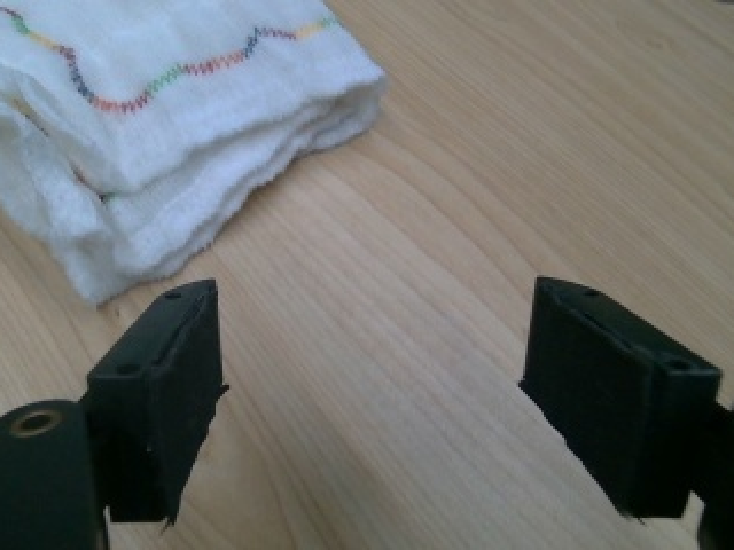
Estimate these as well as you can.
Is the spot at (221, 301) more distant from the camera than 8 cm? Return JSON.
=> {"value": true}
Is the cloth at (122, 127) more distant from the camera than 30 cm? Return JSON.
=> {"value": false}
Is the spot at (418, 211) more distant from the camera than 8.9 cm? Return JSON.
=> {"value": true}
